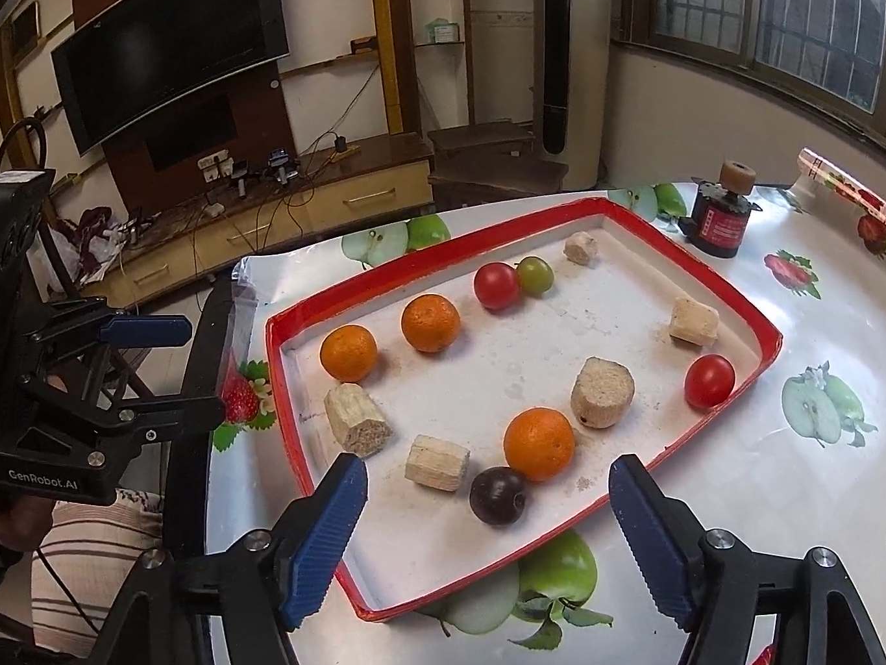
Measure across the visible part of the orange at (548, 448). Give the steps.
Physical size ≈ 3.4 cm
Endpoints: (511, 422), (569, 463)
Size in the image = √((569 - 511)² + (463 - 422)²) = 71 px
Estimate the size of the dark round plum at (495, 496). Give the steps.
Physical size ≈ 2.5 cm
Endpoints: (469, 496), (526, 496)
Size in the image = 526 - 469 = 57 px
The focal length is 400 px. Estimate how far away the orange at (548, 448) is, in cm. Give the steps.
Depth = focal length × physical size / size in the image = 400 × 3.4 / 71 = 19.2 cm
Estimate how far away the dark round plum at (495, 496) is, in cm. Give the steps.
Depth = focal length × physical size / size in the image = 400 × 2.5 / 57 = 17.5 cm
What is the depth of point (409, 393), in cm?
23.5
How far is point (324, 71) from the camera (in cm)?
145.4
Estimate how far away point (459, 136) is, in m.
1.40
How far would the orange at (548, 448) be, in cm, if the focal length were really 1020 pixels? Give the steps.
Depth = focal length × physical size / size in the image = 1020 × 3.4 / 71 = 48.8 cm
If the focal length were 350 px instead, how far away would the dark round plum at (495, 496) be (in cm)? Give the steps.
Depth = focal length × physical size / size in the image = 350 × 2.5 / 57 = 15.4 cm
